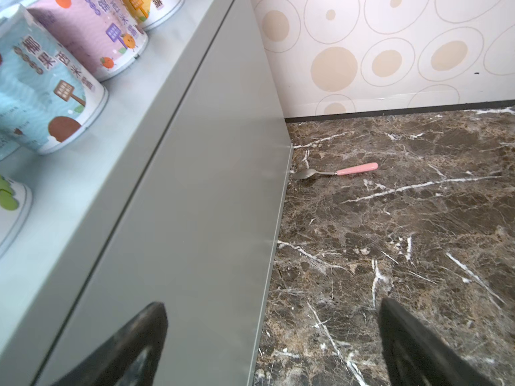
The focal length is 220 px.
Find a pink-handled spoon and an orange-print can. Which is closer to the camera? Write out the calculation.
Pink-handled spoon: pixel (306, 173), depth ~ 50.9 cm
Orange-print can: pixel (153, 4), depth ~ 22.7 cm
Compare the depths: 22.7 < 50.9
Answer: orange-print can
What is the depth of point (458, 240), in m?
0.370
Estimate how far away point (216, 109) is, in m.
0.240
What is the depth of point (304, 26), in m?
0.457
